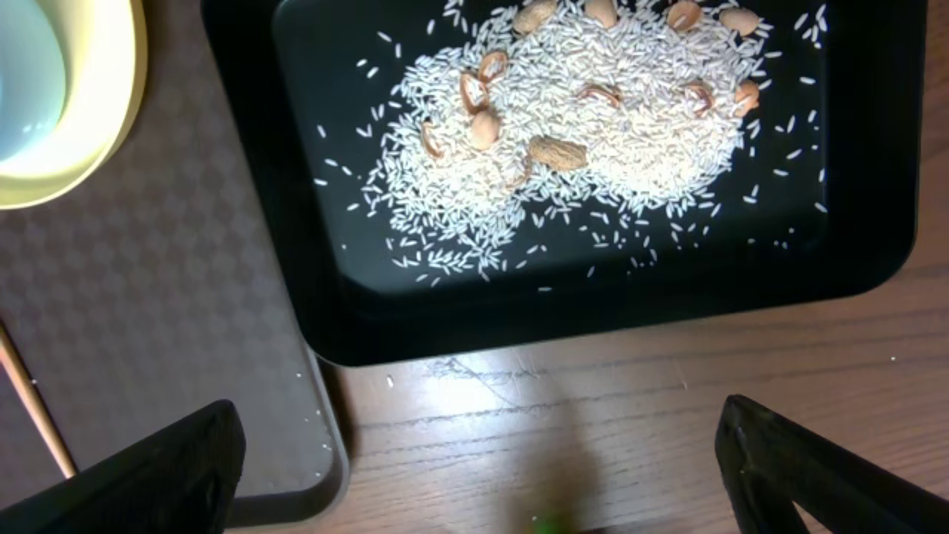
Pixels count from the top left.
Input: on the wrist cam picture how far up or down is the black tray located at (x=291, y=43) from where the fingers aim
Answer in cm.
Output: 7 cm up
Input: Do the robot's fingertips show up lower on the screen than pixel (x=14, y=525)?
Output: No
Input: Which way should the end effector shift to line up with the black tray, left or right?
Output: Left
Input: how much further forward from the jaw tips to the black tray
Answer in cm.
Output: 18 cm
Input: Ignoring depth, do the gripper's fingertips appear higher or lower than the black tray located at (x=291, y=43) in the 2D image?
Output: Lower
